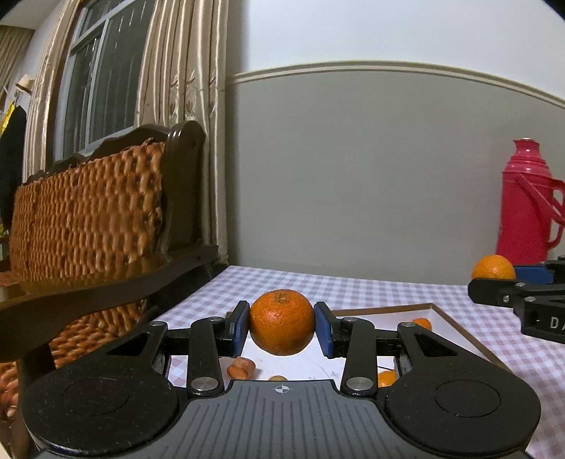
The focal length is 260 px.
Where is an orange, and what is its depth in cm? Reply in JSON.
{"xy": [281, 321], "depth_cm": 12.9}
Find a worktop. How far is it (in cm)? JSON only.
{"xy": [371, 288], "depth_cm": 56.3}
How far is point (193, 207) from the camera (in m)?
0.671
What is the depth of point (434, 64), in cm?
48.5
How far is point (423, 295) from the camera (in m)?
0.511
